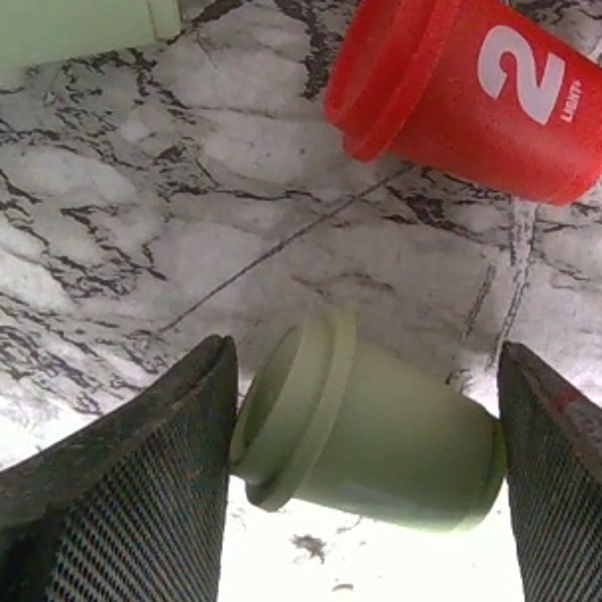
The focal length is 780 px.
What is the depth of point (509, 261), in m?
0.153
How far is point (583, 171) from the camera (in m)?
0.126
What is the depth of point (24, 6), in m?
0.117
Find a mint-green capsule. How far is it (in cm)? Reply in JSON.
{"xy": [372, 436], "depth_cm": 12.5}
